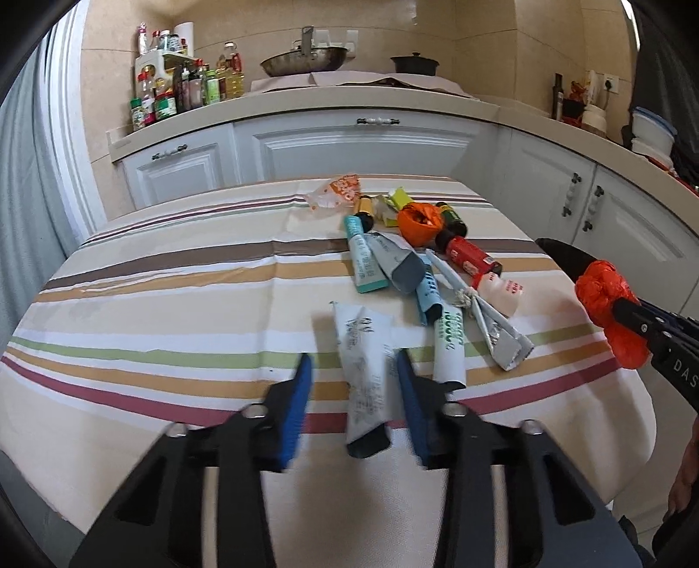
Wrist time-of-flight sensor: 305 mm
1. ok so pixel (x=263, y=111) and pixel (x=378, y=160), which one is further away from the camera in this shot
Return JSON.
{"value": "pixel (x=378, y=160)"}
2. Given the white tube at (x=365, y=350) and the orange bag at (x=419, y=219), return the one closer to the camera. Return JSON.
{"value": "white tube"}
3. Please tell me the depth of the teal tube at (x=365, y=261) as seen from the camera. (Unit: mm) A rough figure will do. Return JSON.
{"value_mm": 216}
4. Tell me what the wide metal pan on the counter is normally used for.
It is normally used for cooking food, such as by frying.
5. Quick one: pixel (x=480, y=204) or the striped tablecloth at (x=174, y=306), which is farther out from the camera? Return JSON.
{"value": "pixel (x=480, y=204)"}
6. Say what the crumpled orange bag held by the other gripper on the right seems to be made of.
It seems to be made of thin plastic.
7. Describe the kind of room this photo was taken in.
It looks like a kitchen with pale cabinets and a long curved counter.
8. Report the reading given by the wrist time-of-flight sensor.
The wrist time-of-flight sensor reads 305 mm.
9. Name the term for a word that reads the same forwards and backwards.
A palindrome
